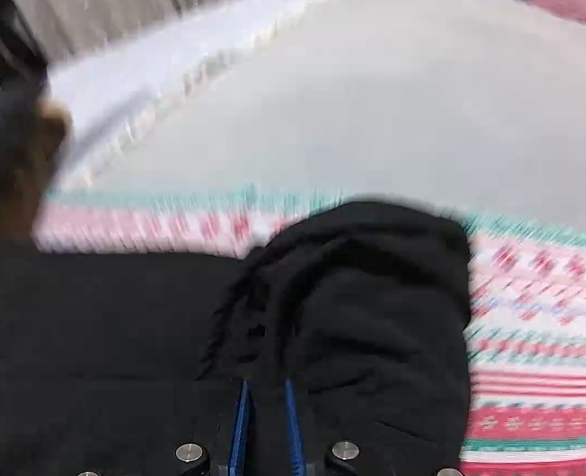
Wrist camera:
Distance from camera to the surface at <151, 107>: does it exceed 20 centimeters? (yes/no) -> Yes
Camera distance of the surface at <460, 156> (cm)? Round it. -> About 28 centimeters.
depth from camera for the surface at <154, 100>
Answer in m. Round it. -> The depth is 0.40 meters.
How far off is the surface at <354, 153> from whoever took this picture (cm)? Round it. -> Looks like 28 centimeters.
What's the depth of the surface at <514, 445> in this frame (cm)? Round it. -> 12 centimeters from the camera.
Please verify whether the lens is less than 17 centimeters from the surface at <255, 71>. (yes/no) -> No
